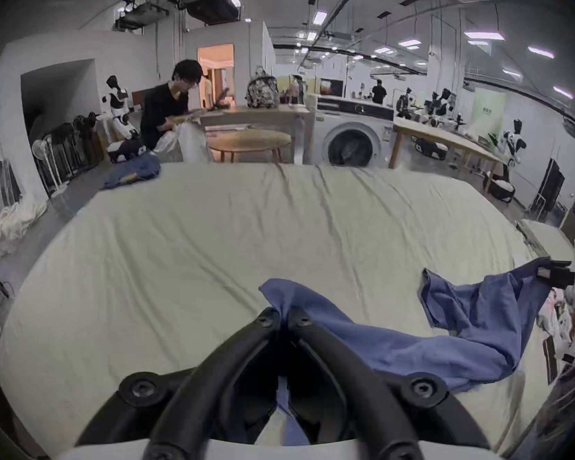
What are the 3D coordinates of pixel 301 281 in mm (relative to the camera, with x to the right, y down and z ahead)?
(27, 100, 373)

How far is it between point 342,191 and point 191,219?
483mm

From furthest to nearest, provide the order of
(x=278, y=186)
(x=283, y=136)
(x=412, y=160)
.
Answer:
(x=412, y=160) → (x=283, y=136) → (x=278, y=186)

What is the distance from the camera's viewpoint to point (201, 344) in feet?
0.857

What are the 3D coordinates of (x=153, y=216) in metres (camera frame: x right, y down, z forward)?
(-0.384, -0.035, 0.481)

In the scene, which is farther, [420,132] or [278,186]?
[420,132]

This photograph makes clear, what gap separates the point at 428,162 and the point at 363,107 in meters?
3.244

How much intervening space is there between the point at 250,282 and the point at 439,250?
503 mm

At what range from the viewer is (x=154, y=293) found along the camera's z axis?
1.020 ft

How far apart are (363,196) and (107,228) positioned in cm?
82.7

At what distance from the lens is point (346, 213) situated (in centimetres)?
55.0

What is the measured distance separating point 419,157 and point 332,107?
349.4 centimetres

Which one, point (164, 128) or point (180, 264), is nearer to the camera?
point (180, 264)

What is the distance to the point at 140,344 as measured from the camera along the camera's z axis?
23.3 cm

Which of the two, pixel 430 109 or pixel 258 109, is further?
pixel 430 109

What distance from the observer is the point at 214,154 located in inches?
57.68

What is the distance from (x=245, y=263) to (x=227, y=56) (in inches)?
260.62

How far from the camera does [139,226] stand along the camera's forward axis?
1.462 feet

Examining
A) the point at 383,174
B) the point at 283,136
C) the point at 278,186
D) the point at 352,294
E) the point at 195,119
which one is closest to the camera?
the point at 352,294

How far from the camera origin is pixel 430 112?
3284 millimetres

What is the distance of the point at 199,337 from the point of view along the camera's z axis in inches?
10.59

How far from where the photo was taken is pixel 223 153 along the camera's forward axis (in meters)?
1.445

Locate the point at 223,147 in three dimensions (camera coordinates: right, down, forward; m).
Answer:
(-0.504, -0.657, 1.417)
